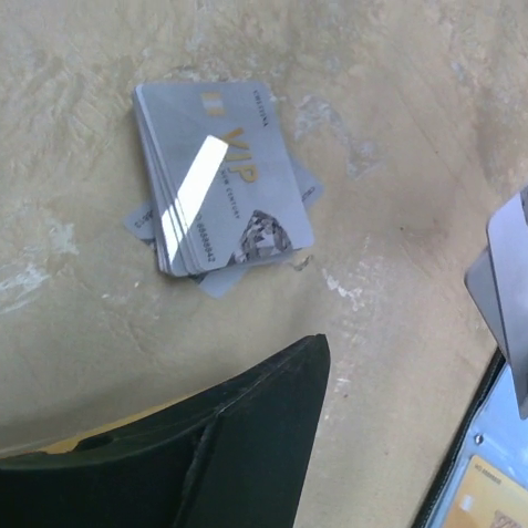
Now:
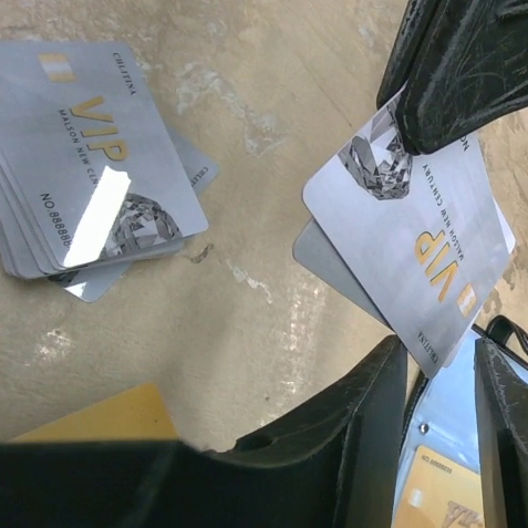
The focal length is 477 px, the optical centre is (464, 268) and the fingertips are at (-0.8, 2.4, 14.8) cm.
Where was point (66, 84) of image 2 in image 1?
[218, 117]
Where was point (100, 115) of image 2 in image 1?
[240, 143]
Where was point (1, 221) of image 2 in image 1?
[163, 228]
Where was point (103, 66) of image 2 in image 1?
[245, 102]
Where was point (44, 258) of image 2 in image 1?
[190, 261]
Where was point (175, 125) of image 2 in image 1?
[292, 150]
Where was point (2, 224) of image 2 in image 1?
[163, 229]
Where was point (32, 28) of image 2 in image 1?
[194, 67]
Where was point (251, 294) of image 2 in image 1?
[340, 302]
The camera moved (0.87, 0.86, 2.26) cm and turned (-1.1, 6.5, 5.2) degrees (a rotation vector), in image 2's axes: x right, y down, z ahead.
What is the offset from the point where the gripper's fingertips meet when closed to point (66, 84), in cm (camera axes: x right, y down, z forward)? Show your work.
Same point in image 1: (218, 117)
Lens distortion: small
Corrected for the turn = (218, 117) rotated by (1.1, -6.5, -5.2) degrees = (129, 123)
Shift in x = 129 - 66 = 63 px
Pixels from centre = 129 - 464 = -335 px
Depth = (focal length · move right - pixels from centre · move ahead) / shift = (477 · 0.87 - (-335) · 2.26) / 63 = (414.99 - (-757.1)) / 63 = 1172.09 / 63 = 18.6 cm
Right of the camera ≈ -15.7 cm
Down from the camera ≈ -7.3 cm
Offset = (right, down, depth) - fingertips = (-15.7, -7.3, 18.6) - (-0.8, 2.4, 14.8) = (-14.9, -9.7, 3.8) cm
Between the fingers? no
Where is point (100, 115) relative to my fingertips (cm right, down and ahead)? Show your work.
Same point in image 1: (240, 143)
Lens distortion: small
Corrected for the turn = (240, 143) rotated by (1.1, -6.5, -5.2) degrees = (157, 150)
Shift in x = 157 - 100 = 57 px
Pixels from centre = 157 - 464 = -307 px
Depth = (focal length · move right - pixels from centre · move ahead) / shift = (477 · 0.87 - (-307) · 2.26) / 57 = (414.99 - (-693.82)) / 57 = 1108.81 / 57 = 19.5 cm
Right of the camera ≈ -15.1 cm
Down from the camera ≈ -6.3 cm
Offset = (right, down, depth) - fingertips = (-15.1, -6.3, 19.5) - (-0.8, 2.4, 14.8) = (-14.3, -8.7, 4.7) cm
Between the fingers? no
